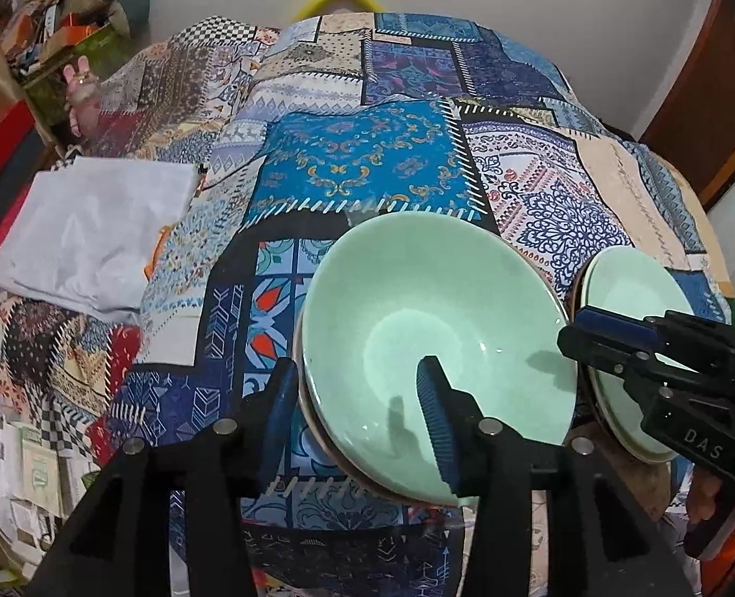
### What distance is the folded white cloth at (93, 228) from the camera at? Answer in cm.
about 36.6 cm

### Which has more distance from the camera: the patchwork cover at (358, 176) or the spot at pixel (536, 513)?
the patchwork cover at (358, 176)

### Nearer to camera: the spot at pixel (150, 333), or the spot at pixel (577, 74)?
the spot at pixel (150, 333)

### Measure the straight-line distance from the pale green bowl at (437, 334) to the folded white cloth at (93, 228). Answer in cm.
about 53.3 cm

